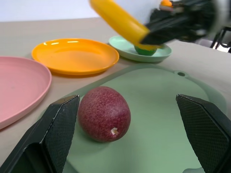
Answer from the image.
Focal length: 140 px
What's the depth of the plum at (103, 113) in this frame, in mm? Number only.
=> 140
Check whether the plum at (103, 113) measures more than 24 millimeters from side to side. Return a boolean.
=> true
